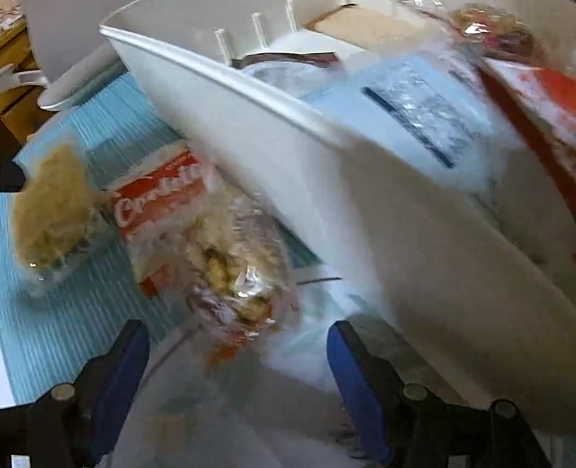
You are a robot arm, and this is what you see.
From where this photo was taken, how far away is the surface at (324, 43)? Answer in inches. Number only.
10.0

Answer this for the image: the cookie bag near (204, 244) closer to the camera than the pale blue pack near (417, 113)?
no

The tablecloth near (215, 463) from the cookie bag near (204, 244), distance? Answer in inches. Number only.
3.5

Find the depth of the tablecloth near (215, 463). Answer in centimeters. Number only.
10.8

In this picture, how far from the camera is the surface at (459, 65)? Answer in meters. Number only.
0.120

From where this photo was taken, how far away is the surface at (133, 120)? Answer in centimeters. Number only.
23.9

